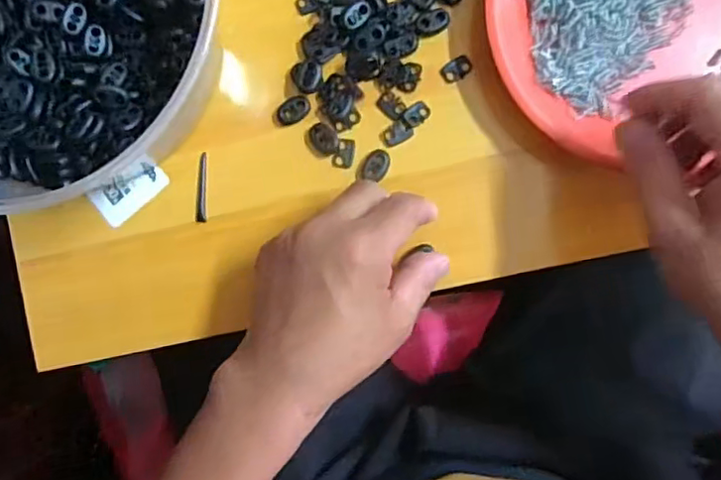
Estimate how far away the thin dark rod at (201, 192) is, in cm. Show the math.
Edges: (202, 152), (201, 224)
True span ≈ 4.6 cm
Span in the image = √((202 - 201)² + (224 - 152)²) = 72 px
Focal length ≈ 600 px
Distance = focal length · true span / span in the image = 600 · 4.6 / 72 = 38.3 cm
